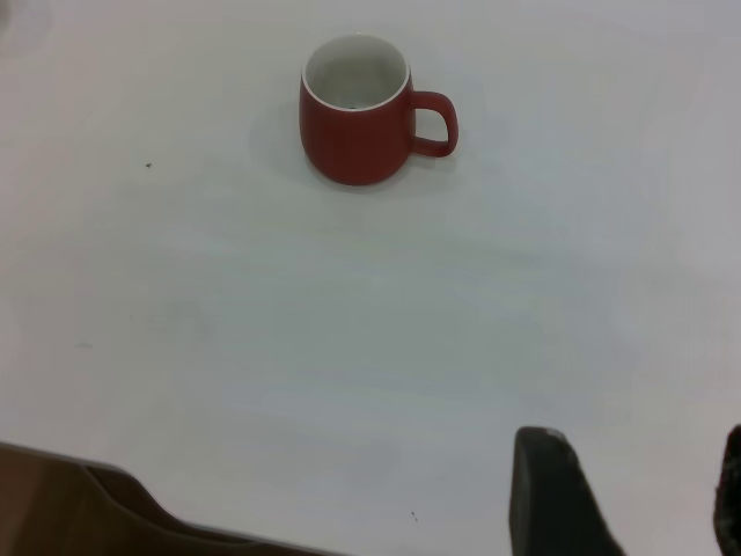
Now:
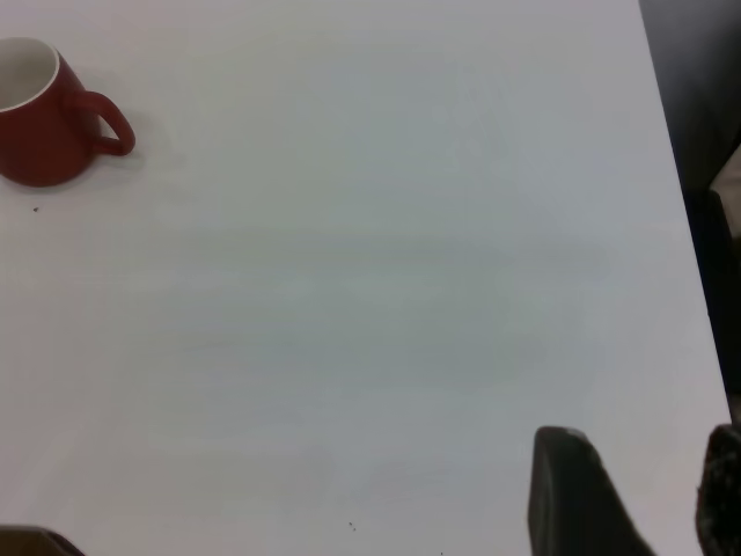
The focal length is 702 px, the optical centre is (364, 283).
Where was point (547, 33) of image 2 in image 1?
[673, 51]
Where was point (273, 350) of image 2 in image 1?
[357, 332]
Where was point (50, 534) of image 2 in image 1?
[125, 475]
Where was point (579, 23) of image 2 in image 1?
[708, 46]
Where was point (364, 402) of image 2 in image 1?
[440, 397]
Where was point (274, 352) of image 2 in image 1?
[357, 334]
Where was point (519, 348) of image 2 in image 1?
[605, 367]
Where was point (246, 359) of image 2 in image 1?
[329, 337]
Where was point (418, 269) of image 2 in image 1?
[510, 273]
